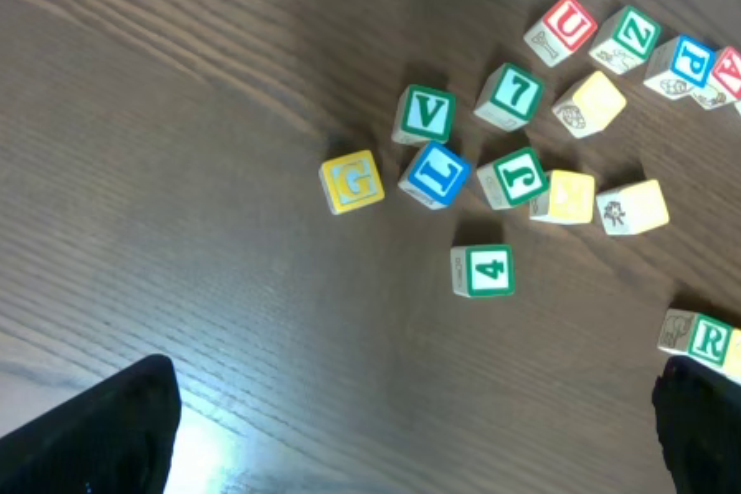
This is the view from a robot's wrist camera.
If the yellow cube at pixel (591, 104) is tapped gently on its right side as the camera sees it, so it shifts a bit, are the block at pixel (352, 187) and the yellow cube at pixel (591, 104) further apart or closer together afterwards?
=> Closer together
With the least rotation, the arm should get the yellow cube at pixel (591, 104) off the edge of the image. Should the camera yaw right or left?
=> Left
